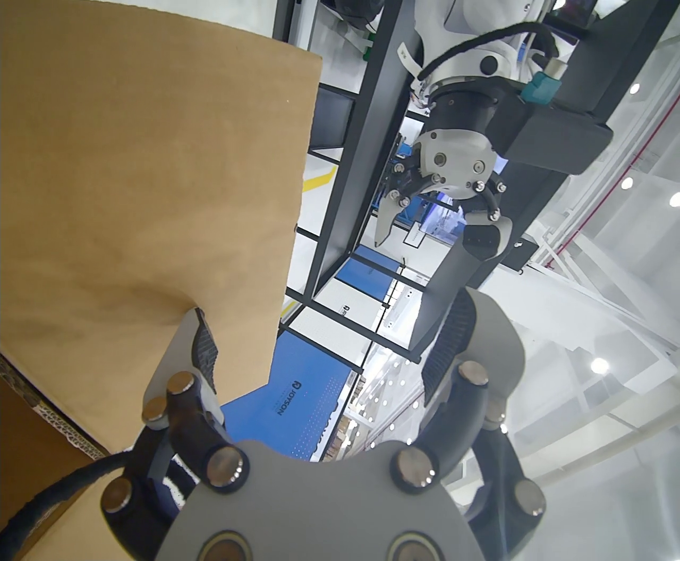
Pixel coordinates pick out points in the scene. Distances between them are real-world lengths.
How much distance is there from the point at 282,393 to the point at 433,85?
99.97 inches

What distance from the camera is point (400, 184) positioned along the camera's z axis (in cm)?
23.8

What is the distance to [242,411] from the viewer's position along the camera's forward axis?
2.174 metres

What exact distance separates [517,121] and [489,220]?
125 millimetres

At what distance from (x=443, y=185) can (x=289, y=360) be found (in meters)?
2.631

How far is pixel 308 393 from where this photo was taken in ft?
8.039

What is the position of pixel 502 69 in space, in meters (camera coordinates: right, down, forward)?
(0.139, -0.170, 0.183)

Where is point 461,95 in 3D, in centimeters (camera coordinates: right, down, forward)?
(11.2, -15.7, 19.9)

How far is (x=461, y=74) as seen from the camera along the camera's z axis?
18.9 centimetres

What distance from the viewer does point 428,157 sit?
0.219m

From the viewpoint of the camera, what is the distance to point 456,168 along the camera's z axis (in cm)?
22.2

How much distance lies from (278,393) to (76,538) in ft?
7.866

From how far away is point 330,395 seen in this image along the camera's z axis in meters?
2.498

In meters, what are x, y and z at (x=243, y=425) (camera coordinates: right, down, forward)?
(-0.692, 1.166, 2.100)

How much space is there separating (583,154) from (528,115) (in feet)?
0.168

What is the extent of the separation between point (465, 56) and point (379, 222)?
0.152 meters

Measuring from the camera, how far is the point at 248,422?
2.122m

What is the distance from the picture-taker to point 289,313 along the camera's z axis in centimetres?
308.0
